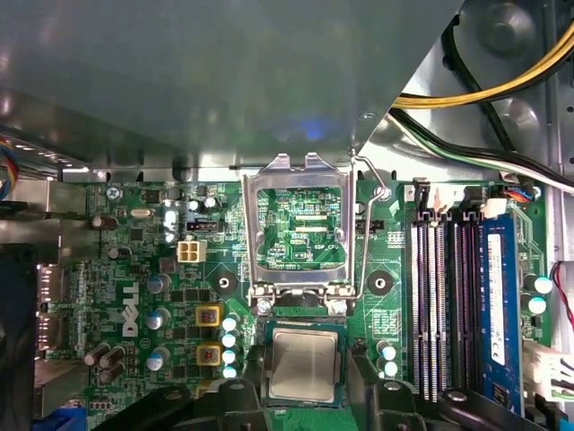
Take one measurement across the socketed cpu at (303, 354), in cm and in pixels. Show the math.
Real size ≈ 3.9 cm
Opposite edges: (302, 406), (305, 321)
Size in pixels = √((305 - 302)² + (406 - 321)²) = 85 px
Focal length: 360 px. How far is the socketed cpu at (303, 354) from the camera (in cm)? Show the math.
Distance from the camera = focal length · real size / size in pixels = 360 · 3.9 / 85 = 16.5 cm
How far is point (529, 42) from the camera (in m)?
0.19
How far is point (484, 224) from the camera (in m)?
0.16
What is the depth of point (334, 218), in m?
0.17
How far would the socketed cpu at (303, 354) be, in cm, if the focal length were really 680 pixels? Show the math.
Distance from the camera = focal length · real size / size in pixels = 680 · 3.9 / 85 = 31.2 cm
